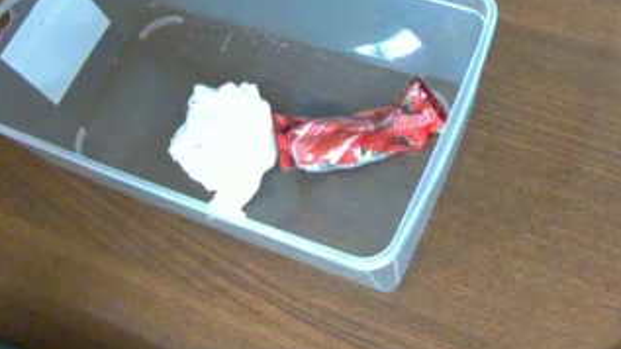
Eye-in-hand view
> If the robot picked up the white tissue, which horizontal direction would it need to carry it to reach the red wrapper?
right
> With fingers that open to 3.2 cm, is the white tissue narrow enough for the gripper to close around it? Answer yes or no.
No.
